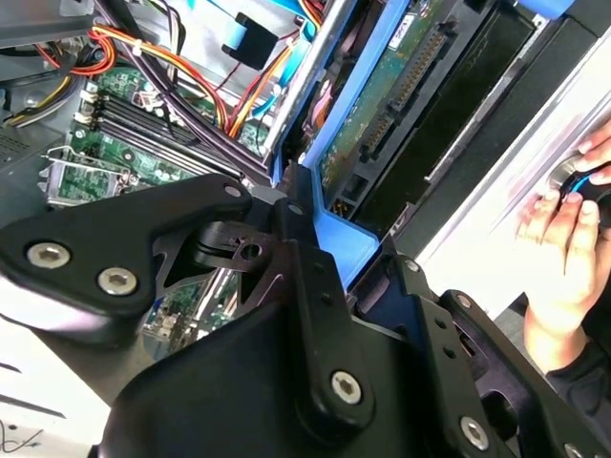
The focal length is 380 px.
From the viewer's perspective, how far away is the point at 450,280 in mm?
450

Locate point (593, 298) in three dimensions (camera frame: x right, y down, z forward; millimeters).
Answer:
(297, 74, 384)

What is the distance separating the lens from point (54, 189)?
33.7cm

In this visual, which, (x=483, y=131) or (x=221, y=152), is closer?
(x=483, y=131)

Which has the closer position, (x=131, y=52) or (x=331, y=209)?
(x=331, y=209)

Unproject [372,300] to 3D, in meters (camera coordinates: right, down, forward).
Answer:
(0.022, 0.024, 0.123)

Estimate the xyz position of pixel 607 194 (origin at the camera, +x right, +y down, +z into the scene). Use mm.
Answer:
(274, -30, 338)

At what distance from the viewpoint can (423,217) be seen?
202 mm

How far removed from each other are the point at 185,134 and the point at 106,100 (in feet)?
0.23

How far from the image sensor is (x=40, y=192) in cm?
34.2

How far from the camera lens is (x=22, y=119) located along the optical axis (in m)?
0.31

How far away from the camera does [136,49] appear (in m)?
0.22

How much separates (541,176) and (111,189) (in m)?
0.43

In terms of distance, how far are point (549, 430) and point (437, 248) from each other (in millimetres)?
362

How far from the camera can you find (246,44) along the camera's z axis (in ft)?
0.42

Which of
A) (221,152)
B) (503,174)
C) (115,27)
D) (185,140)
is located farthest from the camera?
(503,174)

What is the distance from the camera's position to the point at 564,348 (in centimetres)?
50.4

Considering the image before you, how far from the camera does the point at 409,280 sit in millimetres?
115

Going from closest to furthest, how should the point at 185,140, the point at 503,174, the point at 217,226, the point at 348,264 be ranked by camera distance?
1. the point at 217,226
2. the point at 348,264
3. the point at 185,140
4. the point at 503,174

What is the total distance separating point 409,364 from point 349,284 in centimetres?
5.1

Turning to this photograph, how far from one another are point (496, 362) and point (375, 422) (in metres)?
0.05

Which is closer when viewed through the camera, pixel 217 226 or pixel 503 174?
pixel 217 226

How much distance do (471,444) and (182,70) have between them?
243 mm
